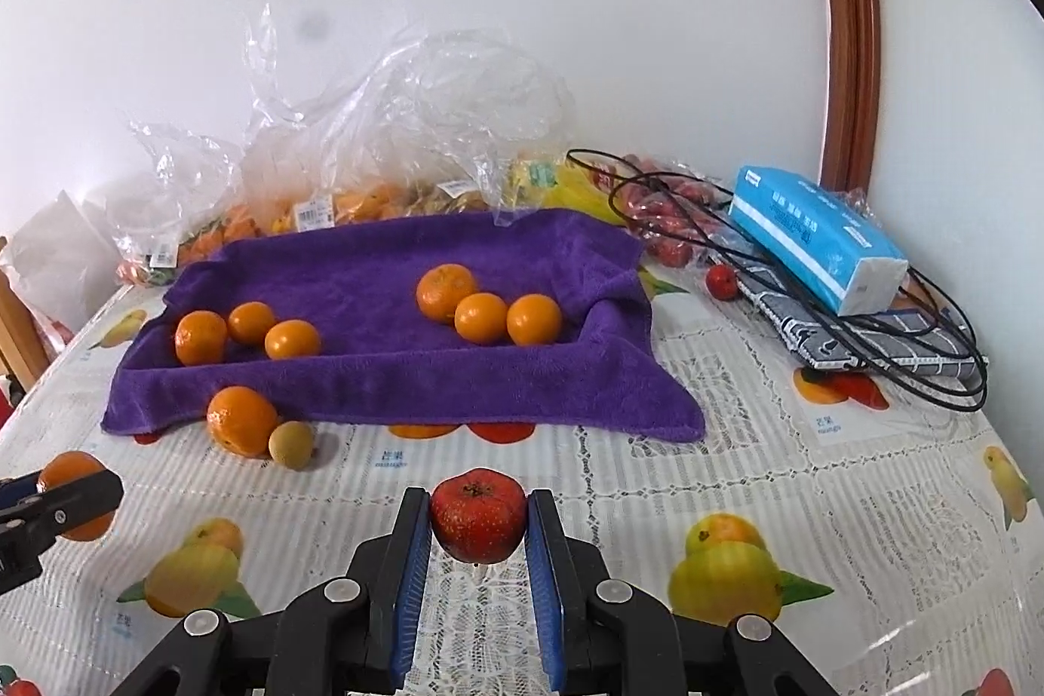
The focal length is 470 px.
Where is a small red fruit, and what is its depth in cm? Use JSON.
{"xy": [478, 522], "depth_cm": 10.3}
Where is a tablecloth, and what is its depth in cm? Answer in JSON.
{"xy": [733, 400], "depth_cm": 23.8}
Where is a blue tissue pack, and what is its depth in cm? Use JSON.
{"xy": [816, 238], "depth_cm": 26.9}
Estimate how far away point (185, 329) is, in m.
0.277
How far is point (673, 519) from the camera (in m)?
0.189
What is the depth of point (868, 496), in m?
0.172
